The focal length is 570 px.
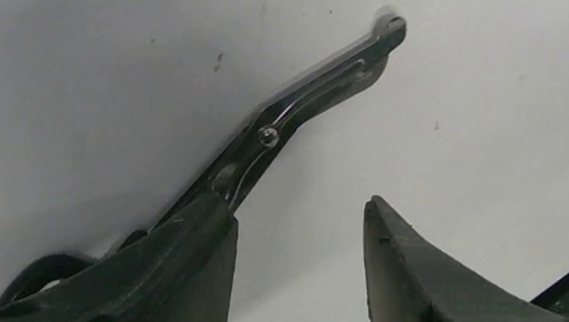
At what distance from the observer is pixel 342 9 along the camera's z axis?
163mm

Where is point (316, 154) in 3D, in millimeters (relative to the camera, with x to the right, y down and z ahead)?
(10, -2, 182)

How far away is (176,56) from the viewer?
146mm

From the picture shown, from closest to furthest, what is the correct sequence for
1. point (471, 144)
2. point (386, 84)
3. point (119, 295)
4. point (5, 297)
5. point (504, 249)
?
1. point (119, 295)
2. point (5, 297)
3. point (386, 84)
4. point (471, 144)
5. point (504, 249)

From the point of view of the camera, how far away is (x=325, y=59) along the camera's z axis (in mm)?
168

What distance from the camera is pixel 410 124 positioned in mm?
196

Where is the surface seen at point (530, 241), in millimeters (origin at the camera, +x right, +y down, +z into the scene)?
(118, 39, 267)

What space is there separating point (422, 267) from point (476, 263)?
175 millimetres

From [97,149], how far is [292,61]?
0.06 metres

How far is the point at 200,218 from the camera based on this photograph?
0.12m

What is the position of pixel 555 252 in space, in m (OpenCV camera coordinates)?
(0.138, 0.046, 0.282)

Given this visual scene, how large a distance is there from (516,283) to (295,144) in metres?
0.17

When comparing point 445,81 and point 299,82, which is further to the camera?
point 445,81

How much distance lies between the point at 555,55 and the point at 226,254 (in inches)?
6.25

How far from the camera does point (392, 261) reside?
96 millimetres

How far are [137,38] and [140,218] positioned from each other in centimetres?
5.2

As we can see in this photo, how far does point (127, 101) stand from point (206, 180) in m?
0.03

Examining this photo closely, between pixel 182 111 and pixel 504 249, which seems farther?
pixel 504 249

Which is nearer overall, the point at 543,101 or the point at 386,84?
the point at 386,84

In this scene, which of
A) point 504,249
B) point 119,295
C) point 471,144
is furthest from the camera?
point 504,249

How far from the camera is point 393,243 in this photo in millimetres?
104

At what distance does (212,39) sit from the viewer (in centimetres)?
14.9

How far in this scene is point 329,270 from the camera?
20.9cm
